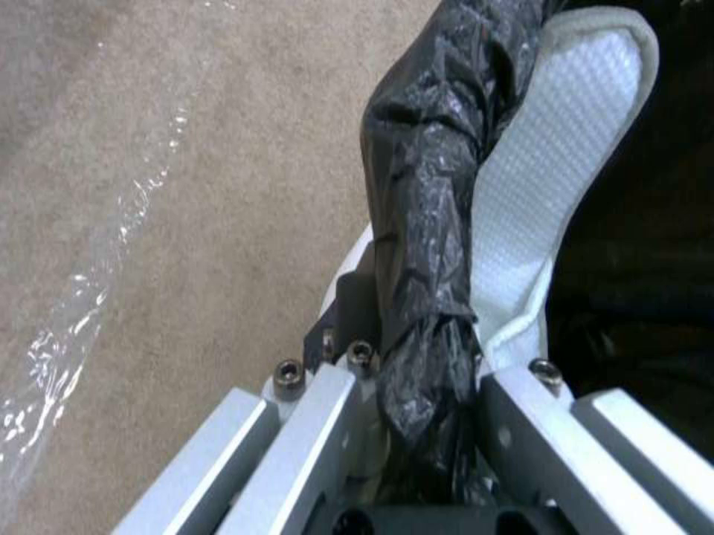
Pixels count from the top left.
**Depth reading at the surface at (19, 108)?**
Its depth is about 16.1 in.

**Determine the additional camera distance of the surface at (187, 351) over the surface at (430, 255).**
The gap is 11.0 in.

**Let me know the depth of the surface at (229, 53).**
About 20.4 in from the camera.

